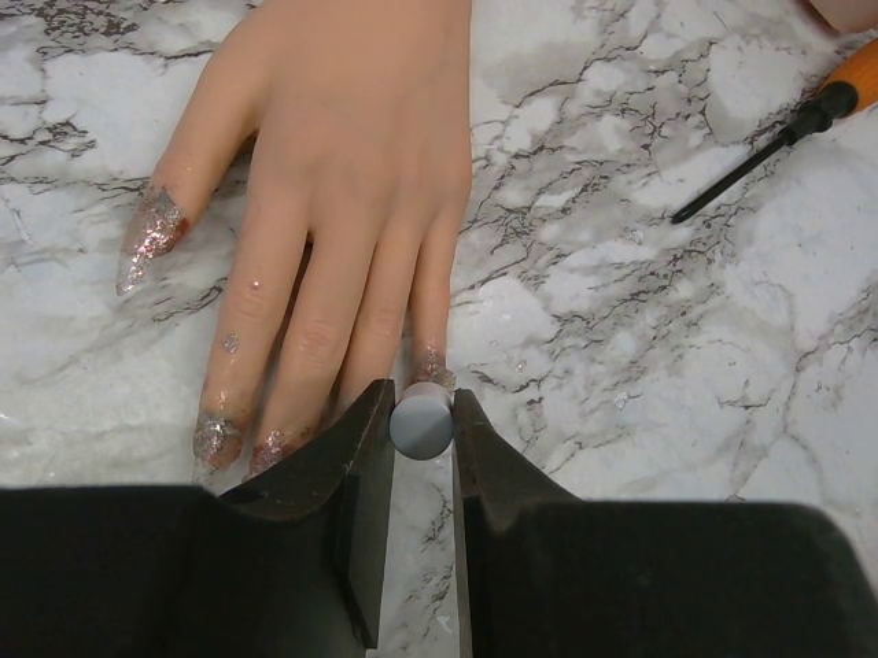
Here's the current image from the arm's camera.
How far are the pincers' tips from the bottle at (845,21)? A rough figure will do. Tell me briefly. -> 0.31 m in a straight line.
